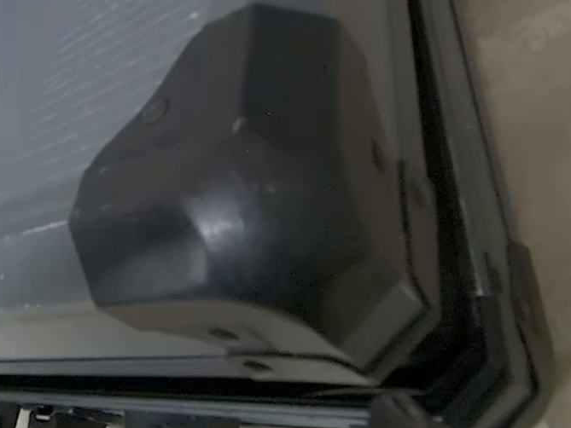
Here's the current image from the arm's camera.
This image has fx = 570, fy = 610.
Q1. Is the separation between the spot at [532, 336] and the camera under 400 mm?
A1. yep

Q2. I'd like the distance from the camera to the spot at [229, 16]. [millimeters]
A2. 123 mm

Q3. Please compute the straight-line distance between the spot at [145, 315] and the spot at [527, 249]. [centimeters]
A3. 12.5 cm

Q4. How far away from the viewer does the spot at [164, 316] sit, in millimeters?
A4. 118 mm

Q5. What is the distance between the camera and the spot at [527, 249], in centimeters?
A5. 20.2 cm

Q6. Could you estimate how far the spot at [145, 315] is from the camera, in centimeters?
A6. 11.8 cm

